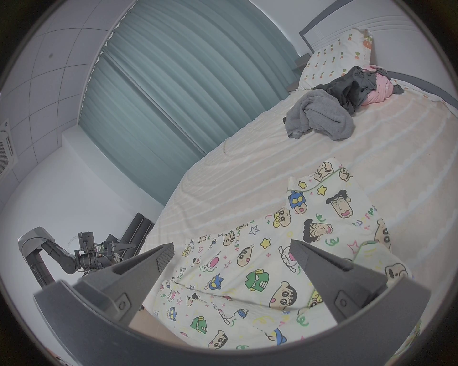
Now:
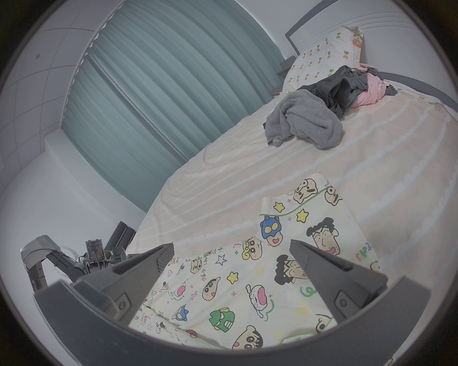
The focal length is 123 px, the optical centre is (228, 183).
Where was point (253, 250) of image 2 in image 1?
[283, 218]
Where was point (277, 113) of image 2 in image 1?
[296, 109]
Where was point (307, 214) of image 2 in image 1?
[325, 188]
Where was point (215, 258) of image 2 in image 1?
[248, 230]
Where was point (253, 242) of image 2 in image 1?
[283, 212]
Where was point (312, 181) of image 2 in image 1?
[328, 163]
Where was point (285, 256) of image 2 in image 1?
[310, 220]
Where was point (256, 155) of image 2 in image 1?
[278, 146]
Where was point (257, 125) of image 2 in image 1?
[276, 120]
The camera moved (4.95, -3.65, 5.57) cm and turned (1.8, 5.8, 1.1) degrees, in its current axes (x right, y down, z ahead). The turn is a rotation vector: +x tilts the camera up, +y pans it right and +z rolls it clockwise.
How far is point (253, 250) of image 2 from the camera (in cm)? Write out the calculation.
Match in image 1: (283, 218)
Lens distortion: too large to triangulate
Depth ≈ 20.1 cm
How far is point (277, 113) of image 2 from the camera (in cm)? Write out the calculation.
Match in image 1: (296, 109)
Lens distortion: too large to triangulate
Depth ≈ 37.6 cm
